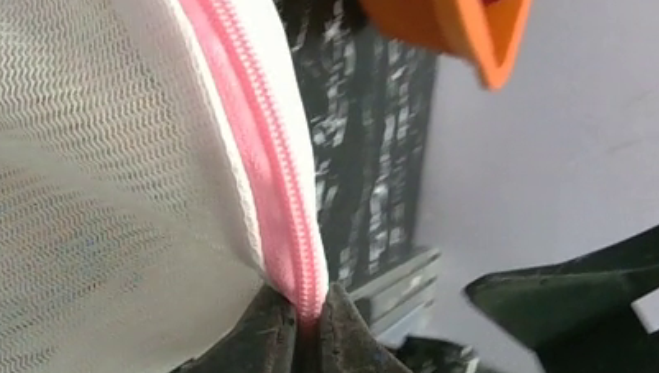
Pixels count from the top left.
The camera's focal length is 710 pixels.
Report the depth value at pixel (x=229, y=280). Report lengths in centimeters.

13.6

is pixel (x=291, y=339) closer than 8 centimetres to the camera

No.

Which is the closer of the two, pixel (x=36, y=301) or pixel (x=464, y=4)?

pixel (x=36, y=301)

